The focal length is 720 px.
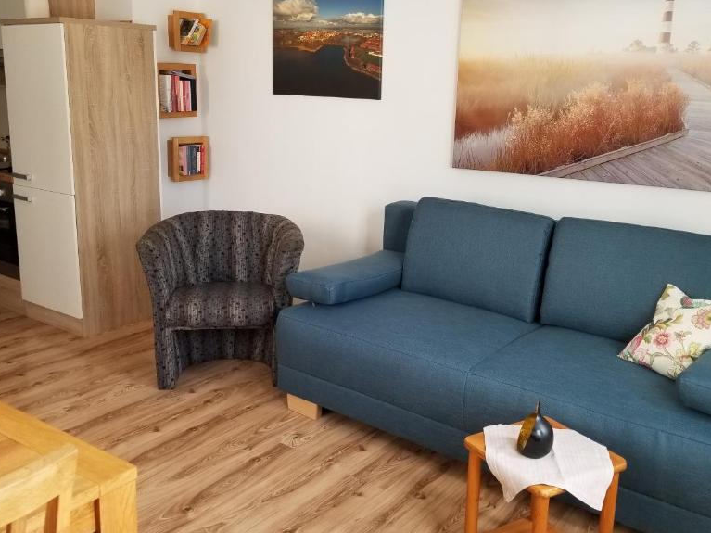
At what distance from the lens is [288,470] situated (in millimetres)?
2792

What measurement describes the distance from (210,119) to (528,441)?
3235mm

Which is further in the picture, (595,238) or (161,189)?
(161,189)

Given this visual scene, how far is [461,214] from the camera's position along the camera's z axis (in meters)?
3.25

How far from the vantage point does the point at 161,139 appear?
4409 mm

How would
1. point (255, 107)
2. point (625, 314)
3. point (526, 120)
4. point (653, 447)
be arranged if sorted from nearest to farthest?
1. point (653, 447)
2. point (625, 314)
3. point (526, 120)
4. point (255, 107)

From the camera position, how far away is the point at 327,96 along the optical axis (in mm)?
3984

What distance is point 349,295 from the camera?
317 centimetres

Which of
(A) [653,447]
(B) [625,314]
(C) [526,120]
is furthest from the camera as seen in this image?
(C) [526,120]

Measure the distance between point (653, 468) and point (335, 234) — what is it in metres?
2.32

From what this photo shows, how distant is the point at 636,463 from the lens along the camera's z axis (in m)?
2.22

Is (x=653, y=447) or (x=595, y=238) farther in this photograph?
(x=595, y=238)

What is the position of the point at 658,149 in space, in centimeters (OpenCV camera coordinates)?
(126, -49, 296)

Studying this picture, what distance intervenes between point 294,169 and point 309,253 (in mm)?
505

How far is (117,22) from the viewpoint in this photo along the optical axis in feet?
12.6

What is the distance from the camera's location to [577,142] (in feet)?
10.4

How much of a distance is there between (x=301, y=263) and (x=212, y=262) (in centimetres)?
75

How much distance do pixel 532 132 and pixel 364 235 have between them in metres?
1.15

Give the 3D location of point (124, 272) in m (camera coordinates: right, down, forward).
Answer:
(-1.31, 0.03, 4.15)

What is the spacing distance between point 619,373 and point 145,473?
176 centimetres

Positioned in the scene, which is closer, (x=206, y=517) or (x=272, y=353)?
(x=206, y=517)

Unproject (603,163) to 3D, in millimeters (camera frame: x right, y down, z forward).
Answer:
(1082, -449, 3107)

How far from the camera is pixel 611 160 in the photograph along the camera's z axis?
308cm
